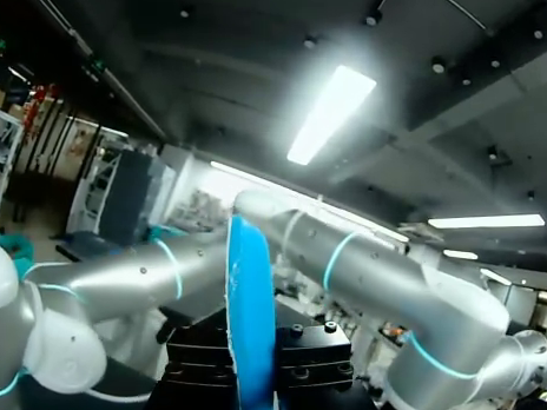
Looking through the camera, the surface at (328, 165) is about 5.484 m away.
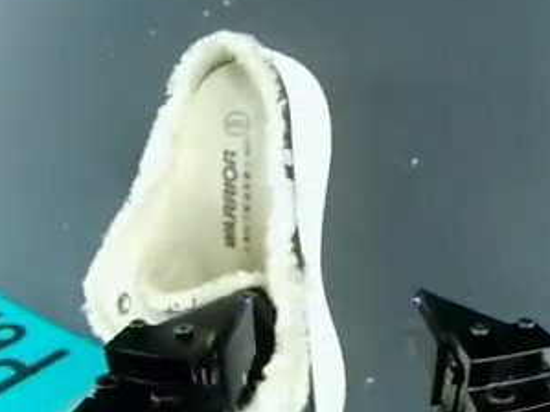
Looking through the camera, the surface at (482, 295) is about 0.185 m away.
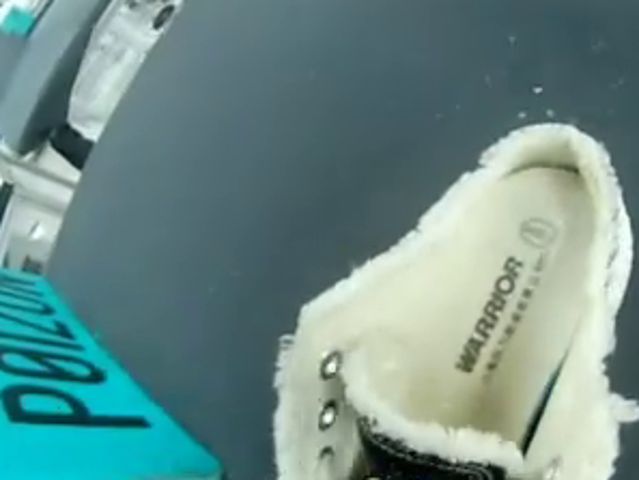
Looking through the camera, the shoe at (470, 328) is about 0.167 m away.
